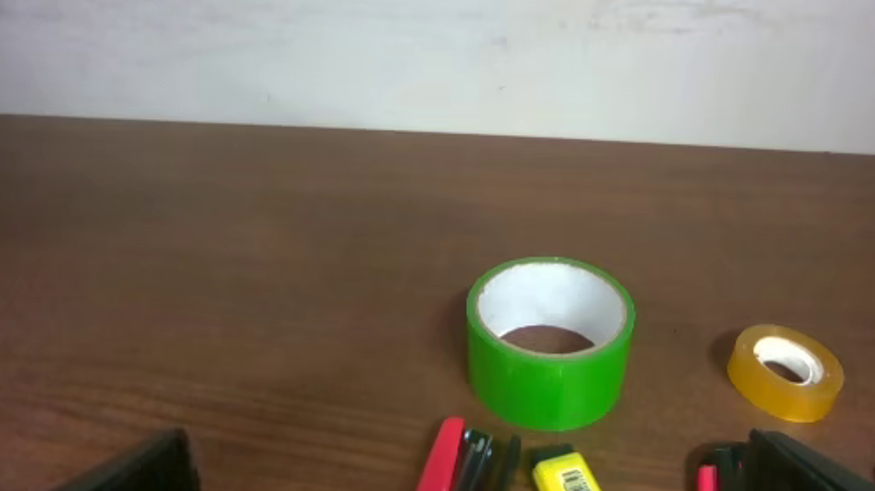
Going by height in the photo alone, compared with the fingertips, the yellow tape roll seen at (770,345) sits higher.
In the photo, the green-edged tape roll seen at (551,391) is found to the right of the gripper.
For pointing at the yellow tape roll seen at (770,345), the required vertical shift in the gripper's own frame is down.
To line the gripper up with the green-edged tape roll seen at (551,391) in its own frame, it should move 1.5 inches right and 4.3 inches down.
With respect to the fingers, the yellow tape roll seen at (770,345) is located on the right.
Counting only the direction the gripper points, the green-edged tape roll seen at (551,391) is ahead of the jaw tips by 6.0 inches.
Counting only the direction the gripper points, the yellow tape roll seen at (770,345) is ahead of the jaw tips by 7.9 inches.
